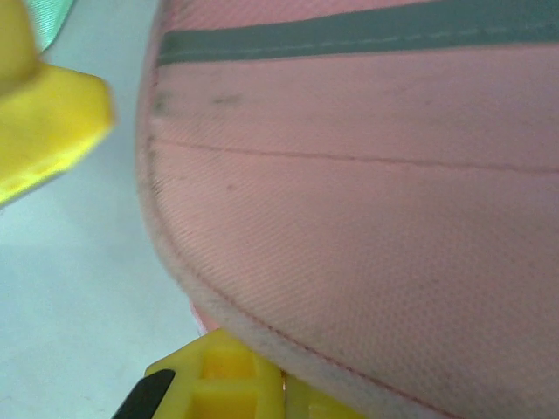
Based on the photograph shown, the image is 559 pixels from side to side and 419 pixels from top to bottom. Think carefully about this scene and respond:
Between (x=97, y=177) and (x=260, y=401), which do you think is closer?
(x=260, y=401)

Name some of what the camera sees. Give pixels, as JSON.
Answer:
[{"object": "pink fabric", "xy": [367, 193]}]

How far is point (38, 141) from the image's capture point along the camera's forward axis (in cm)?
10.3

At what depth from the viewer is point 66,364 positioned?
269 mm

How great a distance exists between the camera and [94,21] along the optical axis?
0.970 feet

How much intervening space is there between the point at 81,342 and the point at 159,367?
0.249 meters

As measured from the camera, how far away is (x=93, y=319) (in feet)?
0.858

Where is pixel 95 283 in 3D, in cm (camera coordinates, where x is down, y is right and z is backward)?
(5.7, -14.1, -26.4)

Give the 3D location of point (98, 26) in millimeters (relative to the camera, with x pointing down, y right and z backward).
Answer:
(-158, -155, -293)

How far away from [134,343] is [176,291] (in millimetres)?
53

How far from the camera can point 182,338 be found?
0.740 ft

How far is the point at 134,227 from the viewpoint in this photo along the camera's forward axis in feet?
0.828

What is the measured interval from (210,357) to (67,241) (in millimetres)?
267

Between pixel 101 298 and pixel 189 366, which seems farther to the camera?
pixel 101 298

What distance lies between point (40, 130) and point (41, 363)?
0.265 m

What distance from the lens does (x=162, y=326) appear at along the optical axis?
23.3cm

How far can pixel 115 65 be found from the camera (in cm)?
27.9

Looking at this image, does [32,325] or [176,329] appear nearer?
[176,329]
